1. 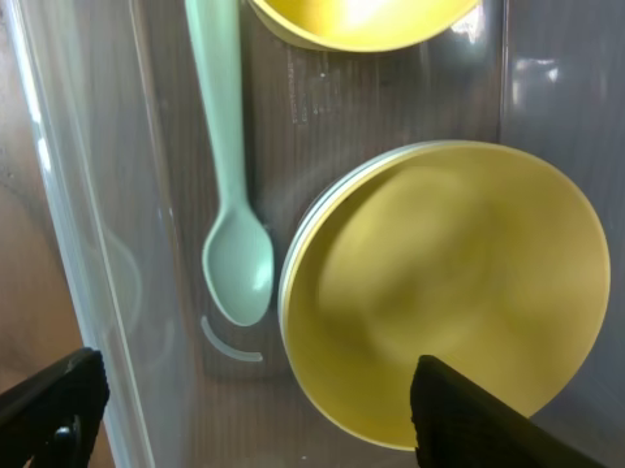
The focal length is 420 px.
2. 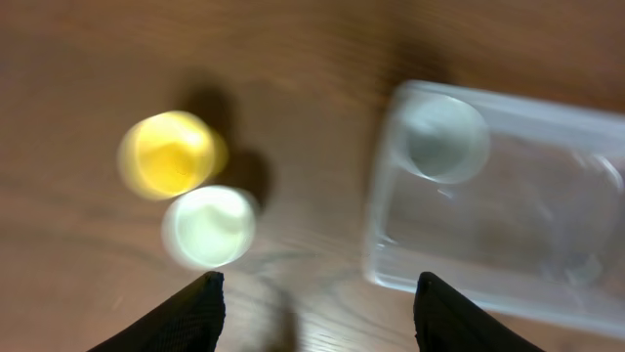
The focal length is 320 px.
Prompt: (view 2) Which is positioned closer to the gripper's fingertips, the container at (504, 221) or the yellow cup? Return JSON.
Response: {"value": "yellow cup"}

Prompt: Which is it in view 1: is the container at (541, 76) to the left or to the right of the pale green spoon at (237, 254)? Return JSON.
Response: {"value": "right"}

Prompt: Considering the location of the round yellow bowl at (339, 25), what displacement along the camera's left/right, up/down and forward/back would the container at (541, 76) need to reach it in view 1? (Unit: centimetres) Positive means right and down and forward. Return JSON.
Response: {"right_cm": -9.7, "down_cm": -1.5, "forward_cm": -1.6}

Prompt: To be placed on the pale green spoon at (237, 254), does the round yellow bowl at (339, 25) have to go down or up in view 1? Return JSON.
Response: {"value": "down"}

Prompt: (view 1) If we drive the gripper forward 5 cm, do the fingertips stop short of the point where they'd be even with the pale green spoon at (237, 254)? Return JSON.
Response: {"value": true}

